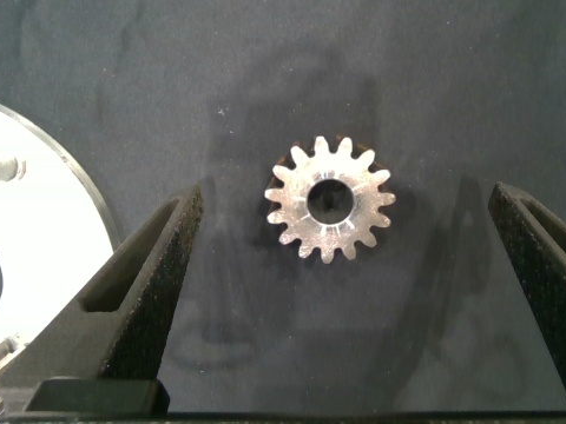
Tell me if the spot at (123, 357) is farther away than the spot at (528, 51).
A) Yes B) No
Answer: B)
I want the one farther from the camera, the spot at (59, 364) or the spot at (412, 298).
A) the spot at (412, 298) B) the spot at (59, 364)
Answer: A)
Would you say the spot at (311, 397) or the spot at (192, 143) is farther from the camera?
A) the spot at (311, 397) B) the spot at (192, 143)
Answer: A)
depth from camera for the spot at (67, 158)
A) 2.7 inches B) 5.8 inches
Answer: B)
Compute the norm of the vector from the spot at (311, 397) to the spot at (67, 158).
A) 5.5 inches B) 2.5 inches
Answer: A)
